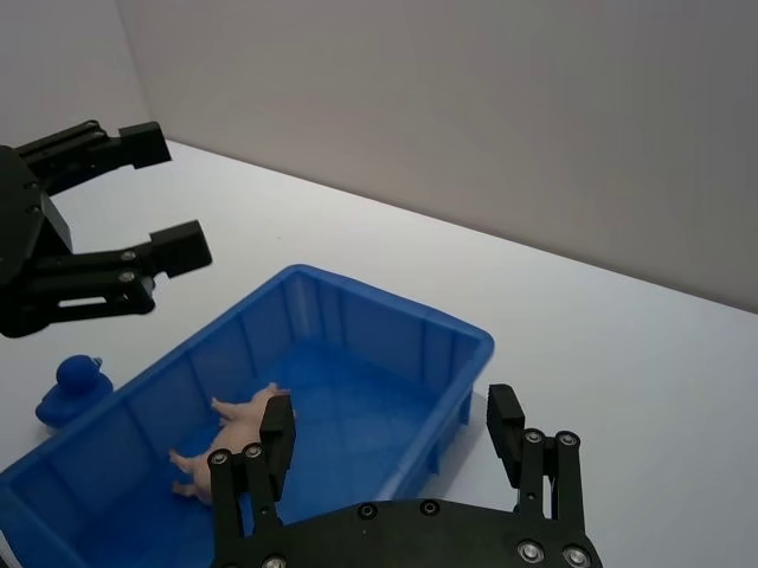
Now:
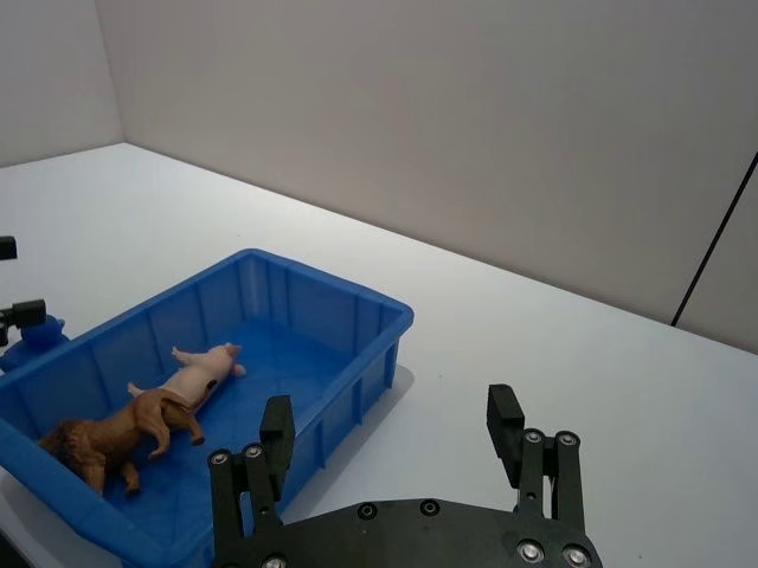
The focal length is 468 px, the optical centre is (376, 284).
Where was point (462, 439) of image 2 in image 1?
hidden
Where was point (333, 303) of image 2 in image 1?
[395, 327]
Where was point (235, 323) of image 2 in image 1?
[284, 348]
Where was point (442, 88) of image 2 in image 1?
[504, 54]
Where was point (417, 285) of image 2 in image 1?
[483, 287]
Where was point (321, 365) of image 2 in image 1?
[385, 395]
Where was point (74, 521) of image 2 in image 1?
out of view
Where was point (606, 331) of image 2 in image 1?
[716, 336]
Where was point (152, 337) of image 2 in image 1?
[195, 380]
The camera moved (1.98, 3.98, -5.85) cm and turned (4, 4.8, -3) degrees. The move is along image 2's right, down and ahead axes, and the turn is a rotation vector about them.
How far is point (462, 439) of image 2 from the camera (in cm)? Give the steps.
In image 1: hidden, so can't triangulate
Depth by eye ≈ 35.5 cm
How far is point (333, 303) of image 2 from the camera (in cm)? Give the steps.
In image 1: (395, 327)
Lens distortion: small
Corrected for the turn = (395, 327) rotated by (-4, -4.8, 3) degrees = (353, 360)
Disparity in y = 360 − 303 = 57 px
Pixels from centre = 360 − 284 = 76 px
Depth = (focal length × move down − pixels from centre × move ahead) ÷ disparity = (468 × 3.98 − 76 × (-5.85)) ÷ 57 = (1862.64 − (-444.6)) ÷ 57 = 2307.24 ÷ 57 = 40.5 cm
